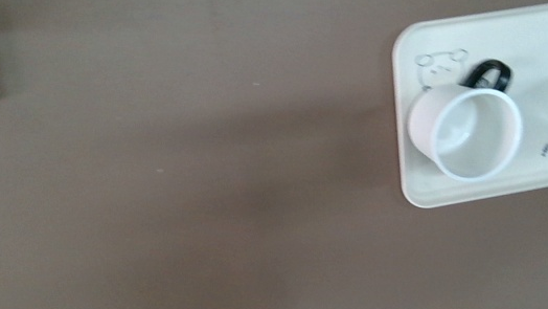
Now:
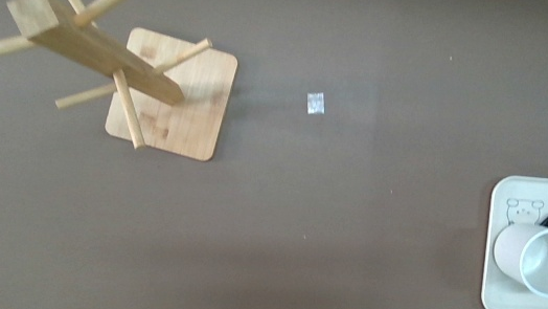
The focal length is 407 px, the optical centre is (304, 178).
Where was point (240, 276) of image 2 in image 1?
[94, 236]
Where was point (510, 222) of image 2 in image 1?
[425, 88]
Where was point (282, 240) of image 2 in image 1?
[131, 181]
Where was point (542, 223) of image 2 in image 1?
[463, 82]
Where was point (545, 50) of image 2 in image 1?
out of view
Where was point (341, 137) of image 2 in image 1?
[162, 23]
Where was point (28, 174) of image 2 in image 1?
out of view
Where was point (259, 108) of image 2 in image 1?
[27, 6]
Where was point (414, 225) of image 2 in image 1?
[298, 121]
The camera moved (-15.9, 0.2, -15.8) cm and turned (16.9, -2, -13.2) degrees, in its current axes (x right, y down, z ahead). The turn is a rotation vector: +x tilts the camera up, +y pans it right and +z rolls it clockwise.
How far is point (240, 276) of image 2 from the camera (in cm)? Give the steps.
In image 1: (94, 236)
Lens distortion: small
Without the rotation = (94, 236) rotated by (-16.9, 2, 13.2) degrees = (75, 311)
Parallax in x = 75 - 240 = -165 px
Pixels from centre = 75 - 304 = -229 px
Depth = (focal length * move right - pixels from centre * move ahead) / parallax = (407 * (-15.9) - (-229) * (-15.8)) / (-165) = (-6471.3 - 3618.2) / (-165) = -10089.5 / (-165) = 61.1 cm
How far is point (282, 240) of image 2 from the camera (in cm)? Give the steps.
In image 1: (131, 181)
Lens distortion: small
Without the rotation = (131, 181) rotated by (-16.9, 2, 13.2) degrees = (132, 263)
Parallax in x = 132 - 282 = -150 px
Pixels from centre = 132 - 304 = -172 px
Depth = (focal length * move right - pixels from centre * move ahead) / parallax = (407 * (-15.9) - (-172) * (-15.8)) / (-150) = (-6471.3 - 2717.6) / (-150) = -9188.9 / (-150) = 61.3 cm
